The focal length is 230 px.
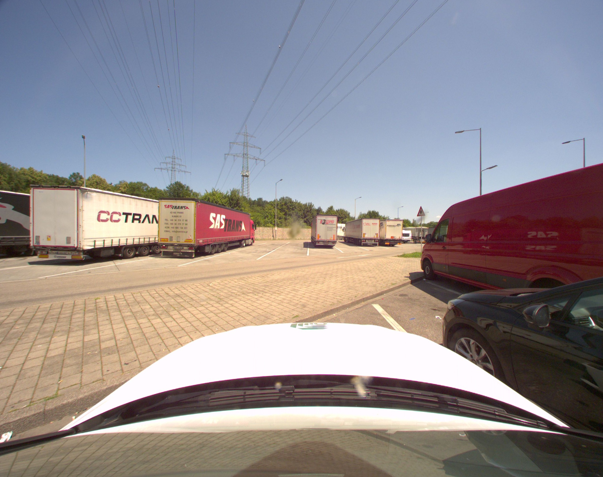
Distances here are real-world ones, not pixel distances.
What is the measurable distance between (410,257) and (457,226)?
332 inches

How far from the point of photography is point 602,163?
310 centimetres

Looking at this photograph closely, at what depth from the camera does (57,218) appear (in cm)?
1143

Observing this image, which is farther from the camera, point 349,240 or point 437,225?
point 349,240

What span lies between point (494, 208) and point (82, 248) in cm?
1698

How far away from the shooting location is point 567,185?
351 centimetres

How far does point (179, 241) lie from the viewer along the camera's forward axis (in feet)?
49.7

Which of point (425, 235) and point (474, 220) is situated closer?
point (474, 220)

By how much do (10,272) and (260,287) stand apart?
12.2m

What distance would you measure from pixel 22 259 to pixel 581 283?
22.1 meters

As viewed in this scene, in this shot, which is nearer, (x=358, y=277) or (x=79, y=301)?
(x=79, y=301)

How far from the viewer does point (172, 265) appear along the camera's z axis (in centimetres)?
1267

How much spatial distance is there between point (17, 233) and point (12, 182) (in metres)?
98.9

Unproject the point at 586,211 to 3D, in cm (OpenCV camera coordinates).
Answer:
(401, -37, 322)

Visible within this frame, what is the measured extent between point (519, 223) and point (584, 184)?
44.4 inches

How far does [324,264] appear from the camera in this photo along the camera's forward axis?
39.2 feet

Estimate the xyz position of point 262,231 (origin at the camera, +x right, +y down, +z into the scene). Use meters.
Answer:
(-8.92, -1.21, 47.05)

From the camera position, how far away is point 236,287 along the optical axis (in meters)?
6.15

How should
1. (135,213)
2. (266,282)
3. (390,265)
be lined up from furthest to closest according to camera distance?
(135,213), (390,265), (266,282)

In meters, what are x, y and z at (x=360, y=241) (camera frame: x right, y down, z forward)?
(8.05, 0.68, 33.15)

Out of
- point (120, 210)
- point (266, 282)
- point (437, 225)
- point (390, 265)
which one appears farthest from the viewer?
point (120, 210)

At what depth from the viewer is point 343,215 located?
7075cm

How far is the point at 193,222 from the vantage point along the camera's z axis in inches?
586
